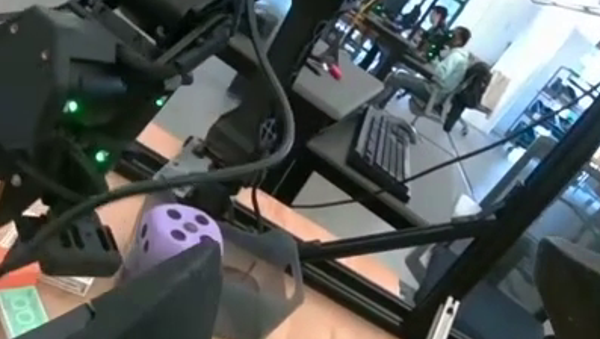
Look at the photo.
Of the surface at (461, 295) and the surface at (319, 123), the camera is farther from the surface at (319, 123).
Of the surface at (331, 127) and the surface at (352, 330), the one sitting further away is the surface at (331, 127).
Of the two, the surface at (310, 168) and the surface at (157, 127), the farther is the surface at (310, 168).
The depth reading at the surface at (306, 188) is 1046 millimeters.
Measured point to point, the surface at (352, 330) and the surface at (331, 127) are 535 millimeters apart.
